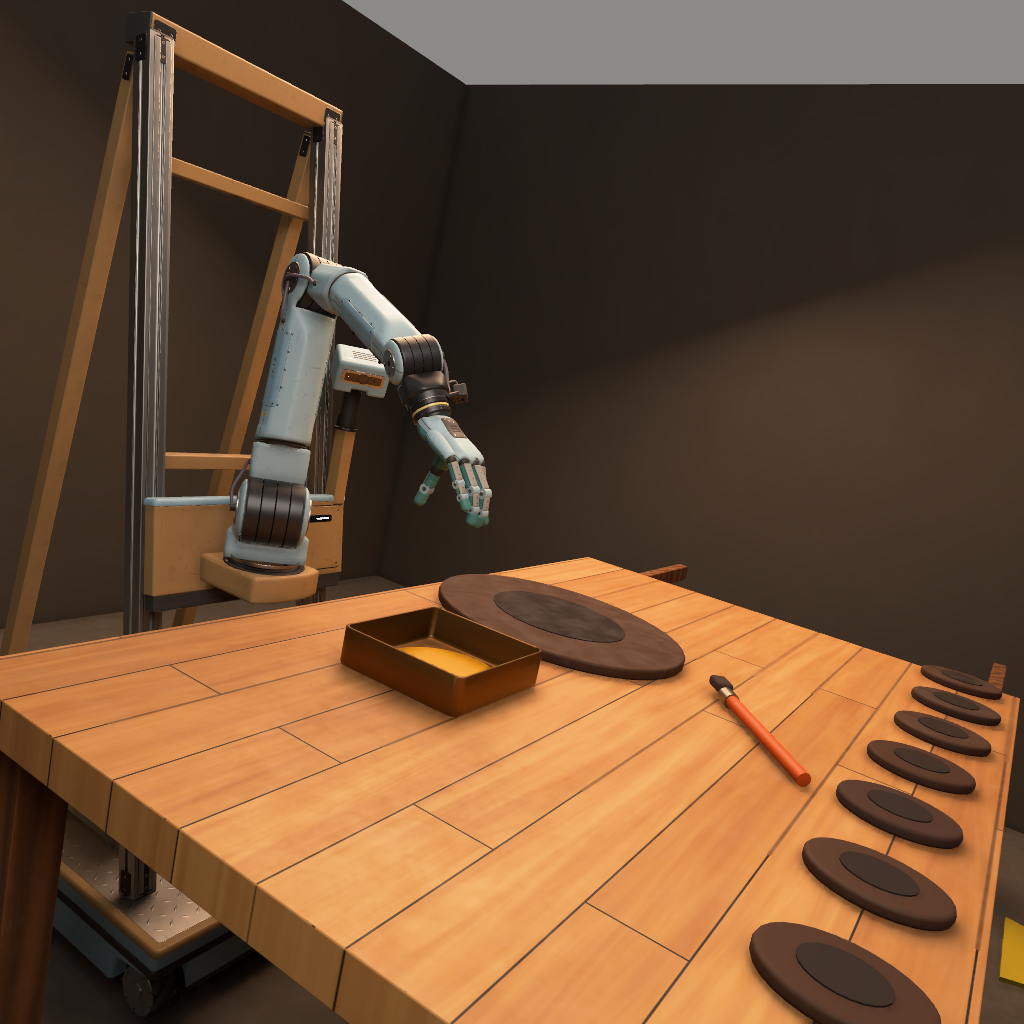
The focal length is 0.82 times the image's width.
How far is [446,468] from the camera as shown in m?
1.305

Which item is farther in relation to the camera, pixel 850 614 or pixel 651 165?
pixel 651 165

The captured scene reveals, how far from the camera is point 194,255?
3.261 meters

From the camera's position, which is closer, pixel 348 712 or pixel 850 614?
pixel 348 712

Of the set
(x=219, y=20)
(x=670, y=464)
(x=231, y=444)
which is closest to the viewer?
(x=231, y=444)

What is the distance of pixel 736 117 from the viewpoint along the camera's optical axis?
3.545 meters

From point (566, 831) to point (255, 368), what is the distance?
4.601 ft

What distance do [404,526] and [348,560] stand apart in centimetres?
35.1

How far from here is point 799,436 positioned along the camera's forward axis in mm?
3450

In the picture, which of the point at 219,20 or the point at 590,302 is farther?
the point at 590,302

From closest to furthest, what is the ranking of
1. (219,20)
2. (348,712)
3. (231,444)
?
(348,712)
(231,444)
(219,20)

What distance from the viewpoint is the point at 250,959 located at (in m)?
1.712

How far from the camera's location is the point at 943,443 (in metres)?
3.170

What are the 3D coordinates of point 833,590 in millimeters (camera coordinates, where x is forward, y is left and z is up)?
(3399, -1293, -316)

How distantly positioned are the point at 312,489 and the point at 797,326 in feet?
7.736

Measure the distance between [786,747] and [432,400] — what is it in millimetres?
770

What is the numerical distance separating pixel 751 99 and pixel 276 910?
3.657 metres

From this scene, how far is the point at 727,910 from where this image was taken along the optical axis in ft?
2.816

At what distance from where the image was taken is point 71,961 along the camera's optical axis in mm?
1614

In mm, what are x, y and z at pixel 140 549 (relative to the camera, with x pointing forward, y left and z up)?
(1510, 664, -67)

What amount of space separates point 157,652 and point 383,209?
327.0 centimetres

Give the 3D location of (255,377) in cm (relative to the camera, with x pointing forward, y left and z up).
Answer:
(198.2, 60.2, 31.5)

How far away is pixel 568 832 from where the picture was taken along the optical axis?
94.3cm
